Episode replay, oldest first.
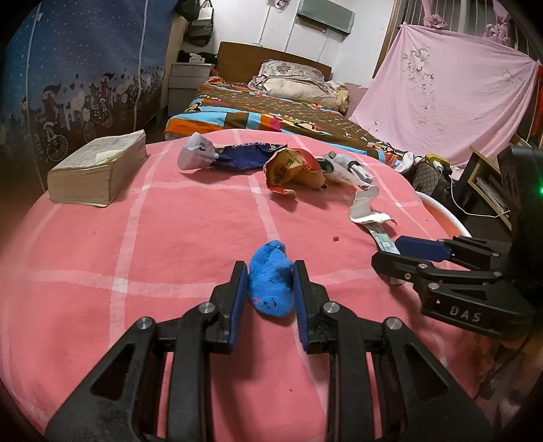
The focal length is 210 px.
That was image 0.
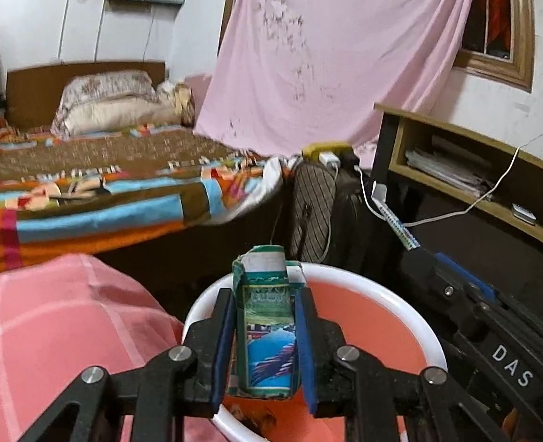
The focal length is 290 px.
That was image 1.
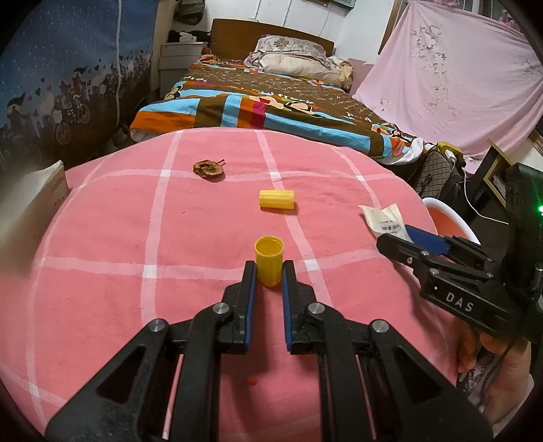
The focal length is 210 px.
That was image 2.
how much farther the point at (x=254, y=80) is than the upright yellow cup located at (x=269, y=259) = 1.046 m
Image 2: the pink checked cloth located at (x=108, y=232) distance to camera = 0.122 m
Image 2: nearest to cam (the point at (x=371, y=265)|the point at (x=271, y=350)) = The point at (x=271, y=350)
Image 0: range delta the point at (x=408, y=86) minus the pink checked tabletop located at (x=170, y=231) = 1.019 m
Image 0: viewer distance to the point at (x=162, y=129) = 1.541 m
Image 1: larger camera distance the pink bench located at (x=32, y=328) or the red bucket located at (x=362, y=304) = The red bucket
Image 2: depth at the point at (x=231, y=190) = 0.181 m
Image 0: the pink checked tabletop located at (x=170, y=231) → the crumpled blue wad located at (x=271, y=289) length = 0.083 m
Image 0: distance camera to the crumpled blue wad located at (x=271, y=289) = 0.109 m
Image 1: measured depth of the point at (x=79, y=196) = 0.597 m
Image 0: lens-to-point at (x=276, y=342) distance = 0.101 m
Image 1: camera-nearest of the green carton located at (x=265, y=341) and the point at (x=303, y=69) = The green carton located at (x=265, y=341)
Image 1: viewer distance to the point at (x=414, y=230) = 0.972 m
